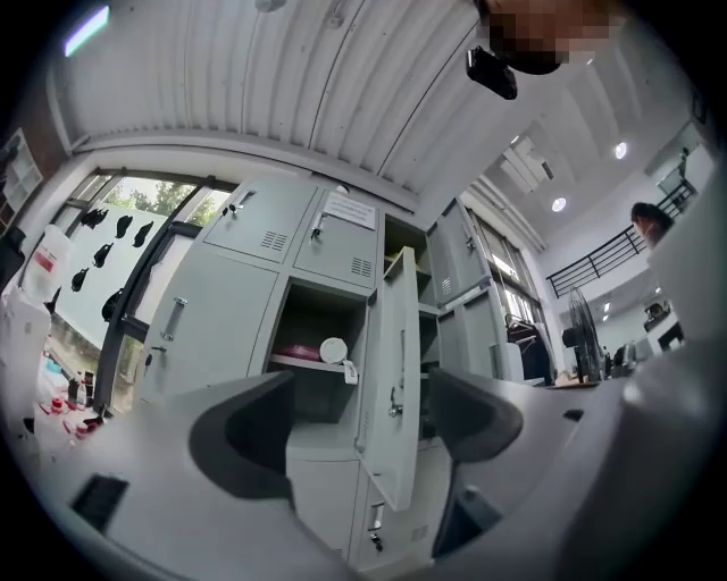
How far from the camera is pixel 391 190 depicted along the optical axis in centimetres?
157.1

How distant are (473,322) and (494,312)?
0.281 feet

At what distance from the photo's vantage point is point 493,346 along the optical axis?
0.361 metres

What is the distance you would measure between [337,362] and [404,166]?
181.9 centimetres

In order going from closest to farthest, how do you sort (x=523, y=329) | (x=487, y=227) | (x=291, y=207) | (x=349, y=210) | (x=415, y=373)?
1. (x=415, y=373)
2. (x=291, y=207)
3. (x=349, y=210)
4. (x=523, y=329)
5. (x=487, y=227)

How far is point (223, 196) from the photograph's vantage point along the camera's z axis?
1.234 m

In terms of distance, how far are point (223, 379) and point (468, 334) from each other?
64.5 centimetres

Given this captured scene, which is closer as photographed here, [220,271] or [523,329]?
[220,271]

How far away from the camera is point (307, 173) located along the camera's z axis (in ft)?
4.428

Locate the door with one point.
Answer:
[392,385]

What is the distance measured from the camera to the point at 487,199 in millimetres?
3668

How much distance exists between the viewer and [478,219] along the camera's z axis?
3.971 metres

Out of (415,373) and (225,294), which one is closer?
(415,373)

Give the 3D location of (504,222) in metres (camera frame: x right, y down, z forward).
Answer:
(4.149, -1.995, 4.039)

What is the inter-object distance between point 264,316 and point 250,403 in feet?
1.309

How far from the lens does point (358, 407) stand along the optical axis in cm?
38.2

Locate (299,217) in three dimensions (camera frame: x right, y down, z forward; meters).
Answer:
(-0.228, -0.259, 0.559)

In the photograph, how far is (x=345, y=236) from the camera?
0.606m
